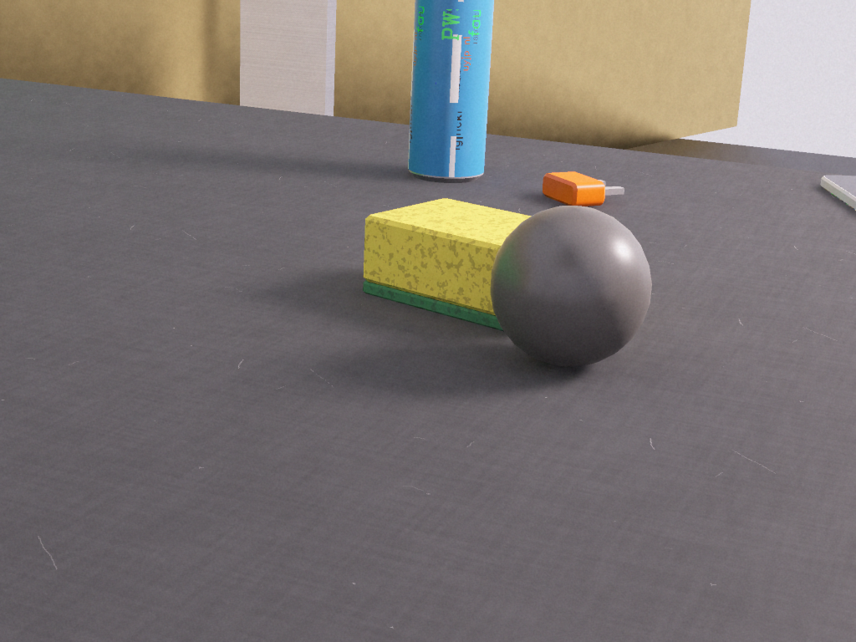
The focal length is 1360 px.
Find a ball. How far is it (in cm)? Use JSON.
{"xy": [570, 286], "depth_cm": 53.1}
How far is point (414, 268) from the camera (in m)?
0.636
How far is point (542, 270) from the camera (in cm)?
53.4
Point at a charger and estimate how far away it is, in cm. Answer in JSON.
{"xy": [577, 189], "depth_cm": 86.4}
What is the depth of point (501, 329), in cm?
61.1
